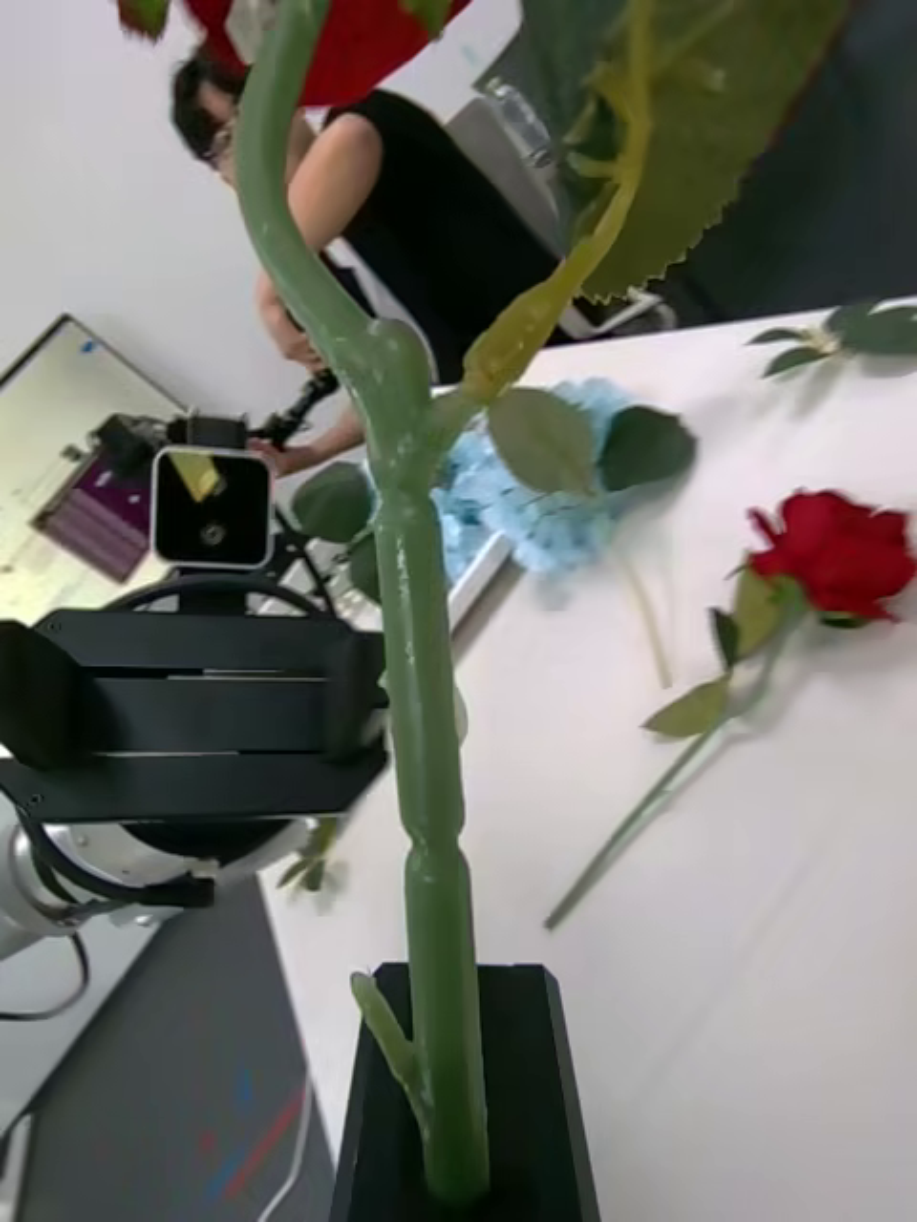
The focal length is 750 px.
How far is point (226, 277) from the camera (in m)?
2.25
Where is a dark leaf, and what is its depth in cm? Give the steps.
Position in the image: (635, 447)
Endpoints: (604, 448), (696, 448)
Size in the image = 696 - 604 = 92 px
True size ~ 7.7 cm
Depth = focal length * true size / size in the image = 750 * 7.7 / 92 = 62.8 cm
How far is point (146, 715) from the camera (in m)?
0.24
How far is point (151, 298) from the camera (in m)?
2.19
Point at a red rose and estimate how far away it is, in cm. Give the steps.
Position in the image: (839, 554)
Endpoints: (814, 606), (847, 499)
Size in the image = sqrt((847 - 814)**2 + (606 - 499)**2) = 112 px
True size ~ 5.9 cm
Depth = focal length * true size / size in the image = 750 * 5.9 / 112 = 39.5 cm
